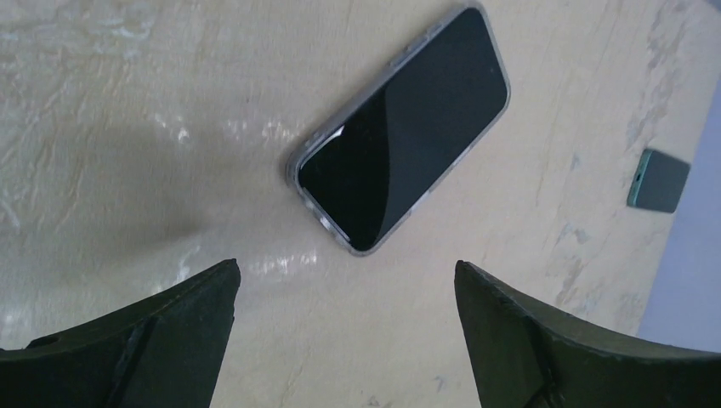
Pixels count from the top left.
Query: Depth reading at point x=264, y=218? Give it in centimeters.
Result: Approximately 18.0 centimeters
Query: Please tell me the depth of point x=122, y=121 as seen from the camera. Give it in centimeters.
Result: Approximately 13.7 centimeters
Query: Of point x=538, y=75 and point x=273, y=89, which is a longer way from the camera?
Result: Point x=538, y=75
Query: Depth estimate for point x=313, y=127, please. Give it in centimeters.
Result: Approximately 18.1 centimeters
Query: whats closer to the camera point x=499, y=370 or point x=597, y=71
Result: Point x=499, y=370
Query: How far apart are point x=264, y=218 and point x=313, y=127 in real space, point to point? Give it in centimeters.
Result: Approximately 5.1 centimeters
